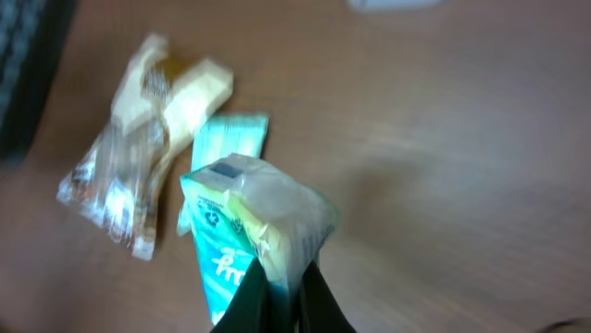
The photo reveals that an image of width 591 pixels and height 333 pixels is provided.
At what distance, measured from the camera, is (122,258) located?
0.372m

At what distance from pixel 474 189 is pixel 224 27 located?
312mm

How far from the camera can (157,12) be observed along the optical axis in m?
0.386

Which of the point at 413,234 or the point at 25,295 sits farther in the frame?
the point at 25,295

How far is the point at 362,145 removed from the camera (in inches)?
11.29

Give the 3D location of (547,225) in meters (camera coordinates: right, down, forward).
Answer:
(0.198, 0.046, 0.235)

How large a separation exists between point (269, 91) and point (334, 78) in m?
0.072

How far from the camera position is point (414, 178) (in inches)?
10.61

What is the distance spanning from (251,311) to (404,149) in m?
0.242

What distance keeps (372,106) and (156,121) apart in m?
0.227

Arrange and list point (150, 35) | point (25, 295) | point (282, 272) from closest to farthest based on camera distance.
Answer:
point (282, 272)
point (150, 35)
point (25, 295)

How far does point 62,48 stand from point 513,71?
1.856 ft

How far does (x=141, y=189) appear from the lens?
0.318 metres

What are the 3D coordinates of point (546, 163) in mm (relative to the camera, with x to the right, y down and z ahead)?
(200, -2, 239)

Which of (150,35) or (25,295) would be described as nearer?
(150,35)

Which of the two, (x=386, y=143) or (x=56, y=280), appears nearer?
(x=386, y=143)

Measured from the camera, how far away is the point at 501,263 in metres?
0.243

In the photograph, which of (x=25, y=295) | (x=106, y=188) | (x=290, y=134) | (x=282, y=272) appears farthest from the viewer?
(x=25, y=295)

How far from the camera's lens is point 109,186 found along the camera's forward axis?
34.0 centimetres

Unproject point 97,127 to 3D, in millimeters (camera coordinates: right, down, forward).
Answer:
(-269, -53, 403)

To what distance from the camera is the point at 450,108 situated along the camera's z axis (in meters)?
0.264

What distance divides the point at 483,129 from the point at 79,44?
52.6 centimetres

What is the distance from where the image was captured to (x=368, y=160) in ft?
0.930
